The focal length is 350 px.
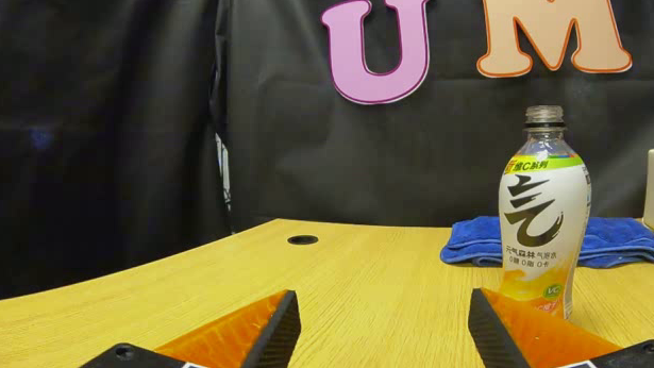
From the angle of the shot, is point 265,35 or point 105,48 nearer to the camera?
point 105,48

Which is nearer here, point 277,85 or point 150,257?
point 150,257

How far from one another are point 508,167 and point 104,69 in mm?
787

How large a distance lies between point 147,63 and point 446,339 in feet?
2.752

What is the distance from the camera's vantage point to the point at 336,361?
0.254 metres

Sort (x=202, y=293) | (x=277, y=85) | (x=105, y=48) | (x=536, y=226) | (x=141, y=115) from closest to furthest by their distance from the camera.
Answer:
(x=536, y=226) < (x=202, y=293) < (x=105, y=48) < (x=141, y=115) < (x=277, y=85)

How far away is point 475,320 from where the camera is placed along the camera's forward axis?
0.135 metres

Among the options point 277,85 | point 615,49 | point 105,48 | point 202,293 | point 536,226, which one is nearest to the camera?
point 536,226

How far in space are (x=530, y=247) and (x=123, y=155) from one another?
2.549 feet

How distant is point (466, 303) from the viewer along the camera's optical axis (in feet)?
1.094

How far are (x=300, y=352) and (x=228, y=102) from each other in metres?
0.756

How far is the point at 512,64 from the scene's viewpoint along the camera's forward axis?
23.17 inches

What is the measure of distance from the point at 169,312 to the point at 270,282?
0.489ft

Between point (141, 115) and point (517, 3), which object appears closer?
point (517, 3)

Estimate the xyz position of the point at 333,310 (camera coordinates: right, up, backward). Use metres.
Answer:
(0.002, -0.157, -0.352)

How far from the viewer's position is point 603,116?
0.536m

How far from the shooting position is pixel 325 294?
39.8 centimetres

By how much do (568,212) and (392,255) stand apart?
375 mm

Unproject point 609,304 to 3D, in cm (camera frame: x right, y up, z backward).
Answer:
(28.2, -15.9, -24.6)

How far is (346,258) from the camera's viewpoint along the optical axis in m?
0.529

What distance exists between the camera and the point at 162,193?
2.492 ft

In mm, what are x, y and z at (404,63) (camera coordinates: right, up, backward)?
(174, 316, -725)

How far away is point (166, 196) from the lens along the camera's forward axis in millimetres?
769
